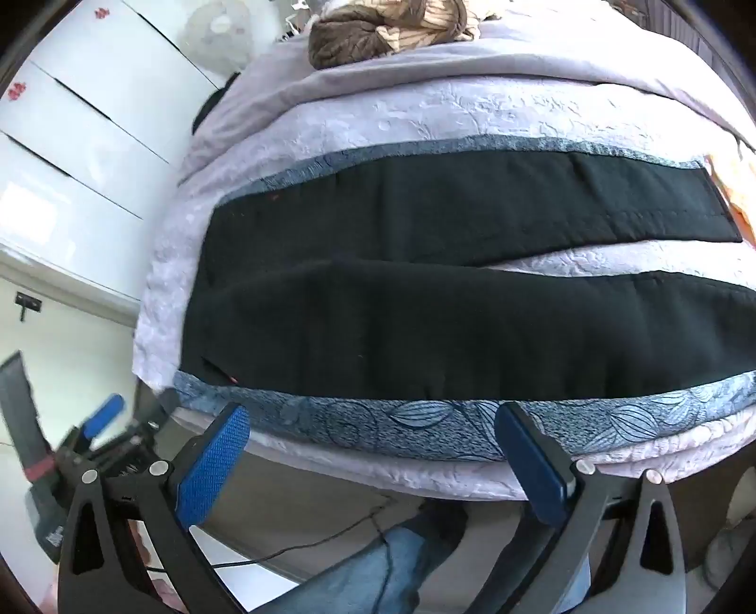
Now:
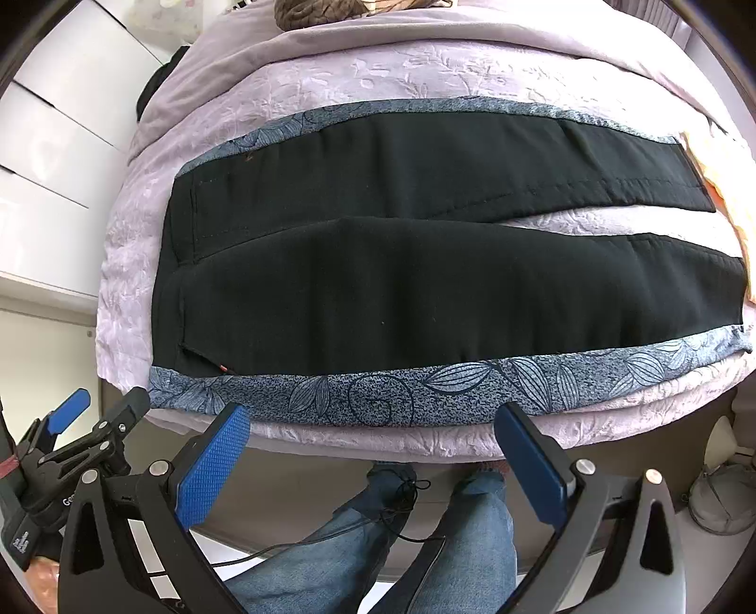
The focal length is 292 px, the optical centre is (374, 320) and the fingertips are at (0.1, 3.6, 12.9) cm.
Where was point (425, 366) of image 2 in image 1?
[391, 399]
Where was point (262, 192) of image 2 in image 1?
[281, 229]
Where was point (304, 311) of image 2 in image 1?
[298, 338]
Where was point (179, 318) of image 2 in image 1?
[204, 333]
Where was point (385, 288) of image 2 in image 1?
[365, 325]
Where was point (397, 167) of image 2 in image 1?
[395, 210]
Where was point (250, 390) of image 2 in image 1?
[250, 401]
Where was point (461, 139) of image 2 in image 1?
[462, 179]
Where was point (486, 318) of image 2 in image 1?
[453, 359]
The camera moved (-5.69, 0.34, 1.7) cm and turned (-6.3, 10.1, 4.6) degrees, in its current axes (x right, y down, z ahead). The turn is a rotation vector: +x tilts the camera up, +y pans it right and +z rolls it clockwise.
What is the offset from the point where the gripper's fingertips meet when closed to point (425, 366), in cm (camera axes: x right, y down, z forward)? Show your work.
Same point in image 1: (391, 399)
Lens distortion: small
Without the rotation = (391, 399) rotated by (6.3, -10.1, -4.6) degrees = (344, 366)
Parallax in x = 344 − 425 = -81 px
Pixels from centre = 344 − 374 = -30 px
Depth = (focal length × move right − pixels from centre × move ahead) ÷ parallax = (292 × (-5.69) − (-30) × 1.7) ÷ (-81) = (-1661.48 − (-51)) ÷ (-81) = -1610.48 ÷ (-81) = 19.9 cm
Right of the camera = (x − centre x) × depth ÷ focal length = (425 − 374) × 19.9 ÷ 292 = 3.5 cm
Down from the camera = (y − centre y) × depth ÷ focal length = (366 − 320) × 19.9 ÷ 292 = 3.1 cm
From the fingertips = (right, down, depth) − fingertips = (3.5, 3.1, 19.9) − (0.1, 3.6, 12.9) = (3.4, -0.5, 7.0) cm
Between the fingers? no
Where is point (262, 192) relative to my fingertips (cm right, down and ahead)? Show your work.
Same point in image 1: (281, 229)
Lens distortion: too large to triangulate
Estimated depth ≈ 26.4 cm
Right of the camera ≈ -11.5 cm
Down from the camera ≈ -13.1 cm
From the fingertips = (right, down, depth) − fingertips = (-11.5, -13.1, 26.4) − (0.1, 3.6, 12.9) = (-11.6, -16.7, 13.5) cm
Between the fingers? no
